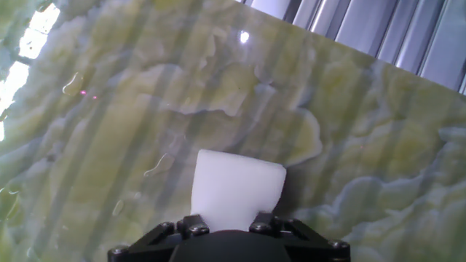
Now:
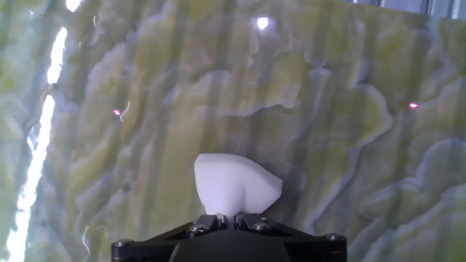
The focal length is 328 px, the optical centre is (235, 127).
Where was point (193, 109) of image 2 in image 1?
[137, 96]
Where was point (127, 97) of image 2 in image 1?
[73, 69]
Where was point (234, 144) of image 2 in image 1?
[169, 138]
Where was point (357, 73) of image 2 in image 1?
[299, 97]
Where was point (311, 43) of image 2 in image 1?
[263, 59]
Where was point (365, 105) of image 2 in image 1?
[300, 128]
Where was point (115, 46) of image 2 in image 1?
[75, 17]
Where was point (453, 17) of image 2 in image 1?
[397, 65]
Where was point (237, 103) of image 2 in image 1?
[181, 100]
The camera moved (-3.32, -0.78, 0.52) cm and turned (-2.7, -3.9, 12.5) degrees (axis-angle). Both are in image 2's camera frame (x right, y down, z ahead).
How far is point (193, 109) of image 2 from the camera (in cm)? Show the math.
Same point in image 1: (137, 96)
Lens distortion: small
With the camera's turn undone = (137, 96) rotated by (2.7, 3.9, -12.5) degrees = (154, 100)
Shift in x = 154 - 193 = -39 px
Pixels from centre = 154 - 235 = -81 px
Depth = (focal length * move right - pixels from centre * move ahead) / shift = (328 * (-3.32) - (-81) * 0.52) / (-39) = (-1088.96 - (-42.12)) / (-39) = -1046.84 / (-39) = 26.8 cm
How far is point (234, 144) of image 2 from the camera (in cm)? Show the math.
Same point in image 1: (169, 138)
Lens distortion: small
With the camera's turn undone = (169, 138) rotated by (2.7, 3.9, -12.5) degrees = (194, 134)
Shift in x = 194 - 234 = -40 px
Pixels from centre = 194 - 235 = -41 px
Depth = (focal length * move right - pixels from centre * move ahead) / shift = (328 * (-3.32) - (-41) * 0.52) / (-40) = (-1088.96 - (-21.32)) / (-40) = -1067.64 / (-40) = 26.7 cm
